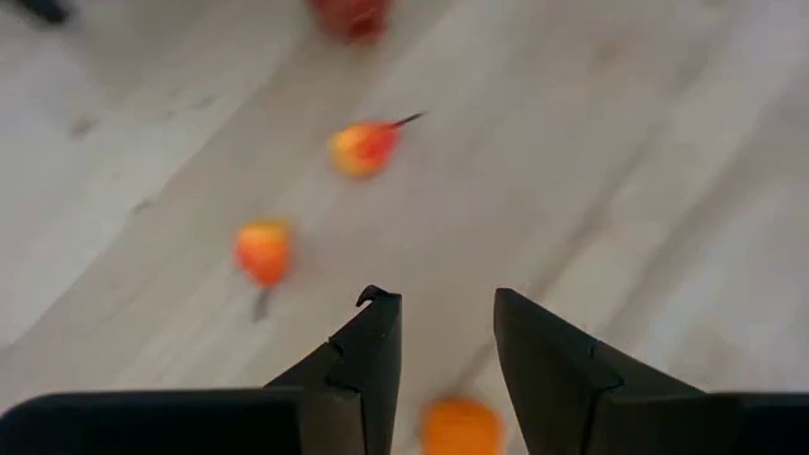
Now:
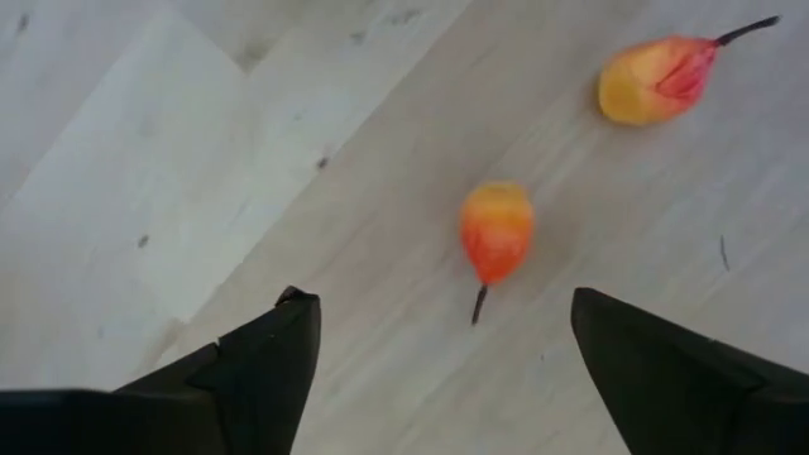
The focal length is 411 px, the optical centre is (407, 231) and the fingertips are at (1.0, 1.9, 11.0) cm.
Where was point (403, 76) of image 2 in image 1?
[204, 143]
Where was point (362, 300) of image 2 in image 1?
[173, 310]
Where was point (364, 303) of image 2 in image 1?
[175, 313]
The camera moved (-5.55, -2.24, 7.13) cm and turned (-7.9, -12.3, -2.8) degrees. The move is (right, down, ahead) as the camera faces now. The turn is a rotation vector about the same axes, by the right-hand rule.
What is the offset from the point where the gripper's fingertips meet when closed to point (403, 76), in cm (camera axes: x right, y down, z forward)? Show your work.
In image 1: (204, 143)
Lens distortion: small
Without the rotation = (204, 143) rotated by (7.9, 12.3, 2.8) degrees = (305, 83)
Parallax in x = 305 - 403 = -98 px
Pixels from centre = 305 - 407 = -102 px
Depth = (focal length * move right - pixels from centre * move ahead) / parallax = (411 * (-5.55) - (-102) * 7.13) / (-98) = (-2281.05 - (-727.26)) / (-98) = -1553.79 / (-98) = 15.9 cm
Right of the camera = (x - centre x) * depth / focal length = (403 - 407) * 15.9 / 411 = -0.2 cm
Down from the camera = (y - centre y) * depth / focal length = (76 - 231) * 15.9 / 411 = -6.0 cm
Offset = (right, down, depth) - fingertips = (-0.2, -6.0, 15.9) - (1.0, 1.9, 11.0) = (-1.2, -7.9, 4.9) cm
Between the fingers? no
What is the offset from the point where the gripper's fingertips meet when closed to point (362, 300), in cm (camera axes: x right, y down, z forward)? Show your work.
In image 1: (173, 310)
Lens distortion: small
Without the rotation = (173, 310) rotated by (7.9, 12.3, 2.8) degrees = (279, 240)
Parallax in x = 279 - 362 = -83 px
Pixels from centre = 279 - 407 = -128 px
Depth = (focal length * move right - pixels from centre * move ahead) / parallax = (411 * (-5.55) - (-128) * 7.13) / (-83) = (-2281.05 - (-912.64)) / (-83) = -1368.41 / (-83) = 16.5 cm
Right of the camera = (x - centre x) * depth / focal length = (362 - 407) * 16.5 / 411 = -1.8 cm
Down from the camera = (y - centre y) * depth / focal length = (300 - 231) * 16.5 / 411 = 2.8 cm
Offset = (right, down, depth) - fingertips = (-1.8, 2.8, 16.5) - (1.0, 1.9, 11.0) = (-2.8, 0.9, 5.5) cm
Between the fingers? no
